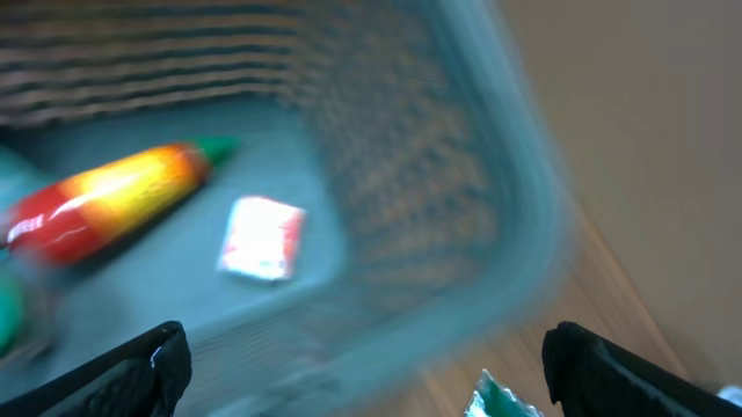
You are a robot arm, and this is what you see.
- Identify the package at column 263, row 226 and give its position relative to the camera as x, y, z in millimetres, using the axes x forward, y left, z up.
= [381, 109, -17]
